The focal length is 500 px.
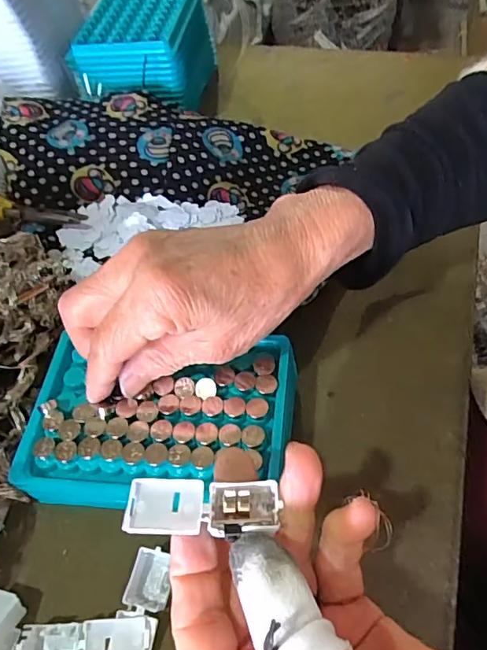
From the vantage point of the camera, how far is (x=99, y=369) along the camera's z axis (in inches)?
9.45

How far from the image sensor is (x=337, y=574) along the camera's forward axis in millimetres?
184

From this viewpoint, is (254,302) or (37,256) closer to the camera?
(254,302)

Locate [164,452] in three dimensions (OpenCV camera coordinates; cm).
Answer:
(-3.8, 6.3, 24.0)

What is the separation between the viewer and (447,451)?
0.864ft

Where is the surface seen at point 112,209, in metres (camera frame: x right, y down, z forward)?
(-0.098, -0.086, 0.394)

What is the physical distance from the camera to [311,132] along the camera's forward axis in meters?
0.507

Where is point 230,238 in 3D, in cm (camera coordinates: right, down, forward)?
(-0.6, -3.8, 23.3)

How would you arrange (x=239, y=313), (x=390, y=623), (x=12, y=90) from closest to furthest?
(x=390, y=623)
(x=239, y=313)
(x=12, y=90)

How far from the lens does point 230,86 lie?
52.7cm

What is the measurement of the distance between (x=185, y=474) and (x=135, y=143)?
10.62 inches

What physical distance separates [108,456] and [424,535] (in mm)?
159

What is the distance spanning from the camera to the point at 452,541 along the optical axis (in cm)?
23.3

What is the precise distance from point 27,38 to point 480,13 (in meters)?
1.553

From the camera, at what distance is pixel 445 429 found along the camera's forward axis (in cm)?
27.2

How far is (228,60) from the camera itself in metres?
0.560

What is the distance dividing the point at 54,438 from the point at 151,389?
5.4 centimetres

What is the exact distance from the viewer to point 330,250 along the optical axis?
239mm

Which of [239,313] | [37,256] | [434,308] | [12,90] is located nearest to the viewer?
[239,313]

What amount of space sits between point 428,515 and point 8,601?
0.206 meters

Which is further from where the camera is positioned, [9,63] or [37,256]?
[9,63]

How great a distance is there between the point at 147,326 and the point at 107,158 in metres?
0.226

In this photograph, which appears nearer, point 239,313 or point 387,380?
point 239,313
